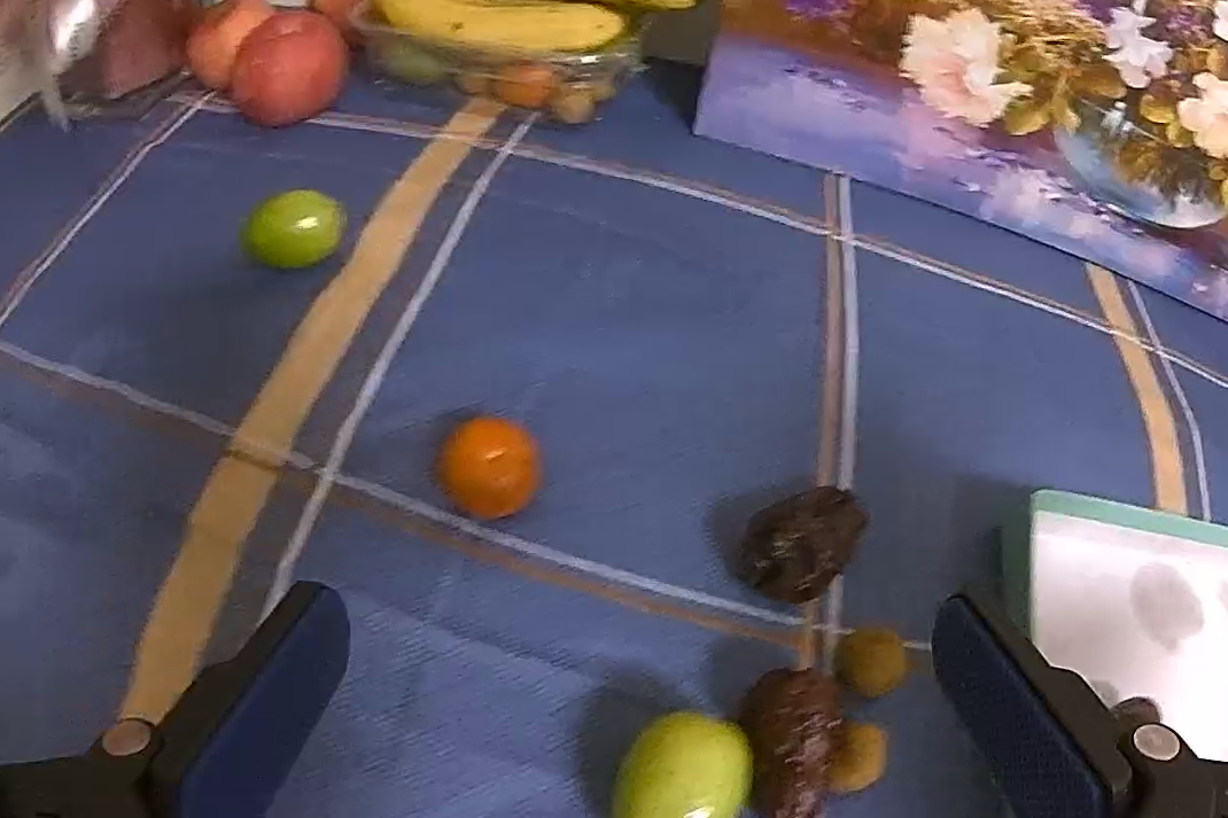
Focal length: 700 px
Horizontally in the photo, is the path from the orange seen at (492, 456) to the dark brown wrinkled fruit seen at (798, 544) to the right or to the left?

right

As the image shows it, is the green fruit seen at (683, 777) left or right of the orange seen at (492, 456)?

right

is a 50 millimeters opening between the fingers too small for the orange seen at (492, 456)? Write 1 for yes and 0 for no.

0

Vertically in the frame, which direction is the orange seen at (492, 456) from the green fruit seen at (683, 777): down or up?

up

